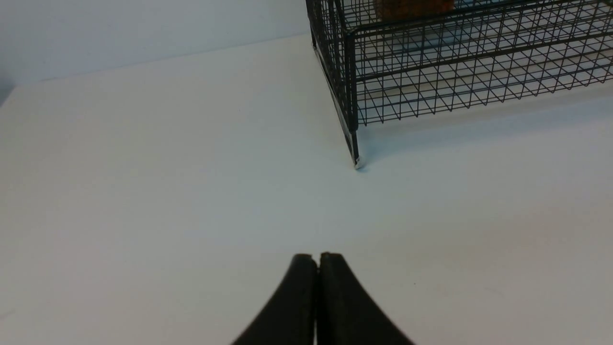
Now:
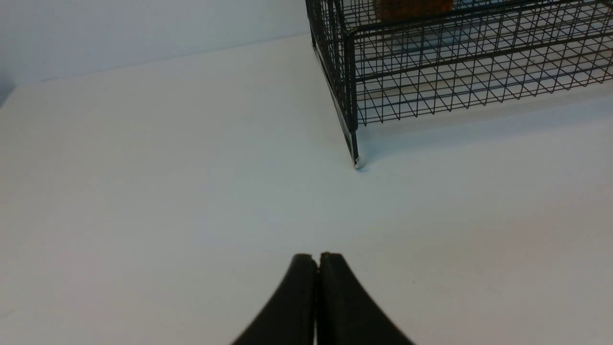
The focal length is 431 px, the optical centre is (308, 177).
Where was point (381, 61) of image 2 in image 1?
[381, 61]
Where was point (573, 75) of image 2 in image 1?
[575, 75]
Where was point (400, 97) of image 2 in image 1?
[401, 97]
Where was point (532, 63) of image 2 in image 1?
[533, 63]
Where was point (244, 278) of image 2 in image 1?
[244, 279]
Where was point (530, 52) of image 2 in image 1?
[532, 52]
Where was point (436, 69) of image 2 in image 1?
[436, 68]
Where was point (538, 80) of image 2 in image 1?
[539, 80]
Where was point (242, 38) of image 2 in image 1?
[242, 38]
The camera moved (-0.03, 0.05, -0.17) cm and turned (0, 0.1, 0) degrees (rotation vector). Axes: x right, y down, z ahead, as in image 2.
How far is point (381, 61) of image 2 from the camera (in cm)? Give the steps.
In image 1: (381, 61)
Lens distortion: small
Without the rotation = (381, 61) rotated by (0, -0.1, 0) degrees = (380, 61)
Parallax in x = 380 - 381 = -1 px, too small to triangulate
Depth ~ 46.8 cm
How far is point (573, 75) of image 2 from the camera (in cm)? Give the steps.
In image 1: (575, 75)
Lens distortion: small
Without the rotation = (575, 75) rotated by (0, -0.1, 0) degrees = (574, 75)
Parallax in x = 574 - 573 = 1 px, too small to triangulate
Depth ~ 40.8 cm
